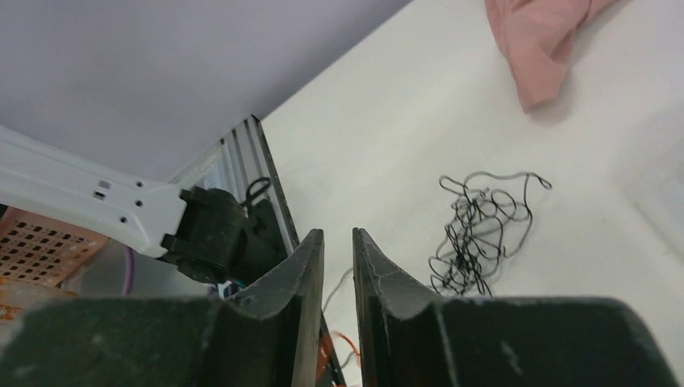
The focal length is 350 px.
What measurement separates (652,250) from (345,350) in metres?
0.270

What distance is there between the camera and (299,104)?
58.0 cm

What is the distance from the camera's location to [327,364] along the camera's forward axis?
0.349 meters

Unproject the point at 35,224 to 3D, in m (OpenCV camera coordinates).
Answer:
(-0.523, 0.051, 0.593)

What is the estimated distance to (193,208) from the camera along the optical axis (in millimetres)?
335

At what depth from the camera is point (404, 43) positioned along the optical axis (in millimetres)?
513

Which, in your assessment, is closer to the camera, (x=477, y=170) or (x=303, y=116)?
(x=477, y=170)

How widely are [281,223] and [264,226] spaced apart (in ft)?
0.087

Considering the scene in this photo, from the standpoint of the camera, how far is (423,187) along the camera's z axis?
1.263 feet

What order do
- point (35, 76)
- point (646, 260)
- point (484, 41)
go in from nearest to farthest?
point (646, 260)
point (484, 41)
point (35, 76)

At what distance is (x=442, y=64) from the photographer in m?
0.454

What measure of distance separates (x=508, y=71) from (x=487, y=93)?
0.112 ft

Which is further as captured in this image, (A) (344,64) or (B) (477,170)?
(A) (344,64)

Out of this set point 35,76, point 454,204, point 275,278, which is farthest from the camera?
point 35,76

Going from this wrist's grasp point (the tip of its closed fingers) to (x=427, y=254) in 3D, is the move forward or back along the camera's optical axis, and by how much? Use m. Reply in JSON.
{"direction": "forward", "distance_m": 0.198}

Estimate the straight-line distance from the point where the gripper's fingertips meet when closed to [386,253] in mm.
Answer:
233

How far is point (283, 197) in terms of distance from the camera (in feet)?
1.645

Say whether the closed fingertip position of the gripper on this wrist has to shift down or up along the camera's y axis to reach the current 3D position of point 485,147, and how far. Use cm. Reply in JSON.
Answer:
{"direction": "up", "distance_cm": 6.6}

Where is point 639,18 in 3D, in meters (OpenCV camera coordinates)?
(0.299, -0.176, 0.346)

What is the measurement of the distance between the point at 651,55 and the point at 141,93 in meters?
0.652

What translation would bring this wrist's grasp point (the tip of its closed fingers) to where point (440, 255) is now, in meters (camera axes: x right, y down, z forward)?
(0.100, 0.043, 0.191)

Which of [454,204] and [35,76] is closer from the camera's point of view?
[454,204]

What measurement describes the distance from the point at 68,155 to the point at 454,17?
19.00 inches

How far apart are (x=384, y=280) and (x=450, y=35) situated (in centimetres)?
47.3

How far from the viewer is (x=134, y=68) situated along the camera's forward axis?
1.720 ft

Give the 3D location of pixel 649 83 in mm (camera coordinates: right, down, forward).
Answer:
(280, -101, 313)

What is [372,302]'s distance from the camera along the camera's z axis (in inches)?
2.82
